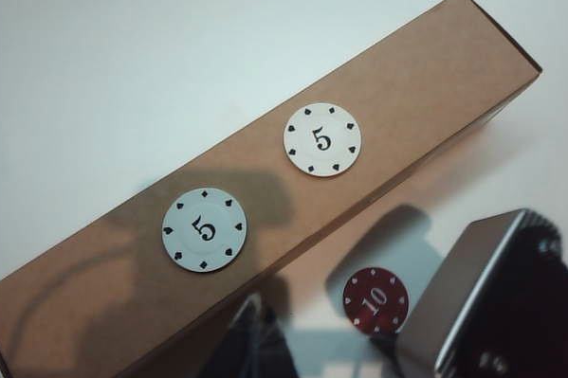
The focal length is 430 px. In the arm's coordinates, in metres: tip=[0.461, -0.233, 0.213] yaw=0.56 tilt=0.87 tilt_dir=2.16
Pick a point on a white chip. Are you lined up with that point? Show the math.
White chip: at (205, 226)
Going straight down, the gripper lands at: (286, 320)
Offset right in the picture ≈ -0.035 m
Offset up in the picture ≈ 0.040 m
Picture right, in the arm's axes = (cos(yaw), sin(yaw)) = (cos(0.56), sin(0.56)) = (0.847, 0.531)
Picture up, in the arm's axes = (-sin(yaw), cos(yaw)) = (-0.531, 0.847)
Move = offset right × picture right + offset up × picture up = -0.035 × (0.847, 0.531) + 0.040 × (-0.531, 0.847) = (-0.051, 0.015) m
New position = tip + move = (0.461, -0.233) + (-0.051, 0.015) = (0.410, -0.218) m
Length of the move = √((-0.051)² + 0.015²) = 0.053 m
Lined up (within 0.02 m)? 0.053 ≥ 0.02, so no
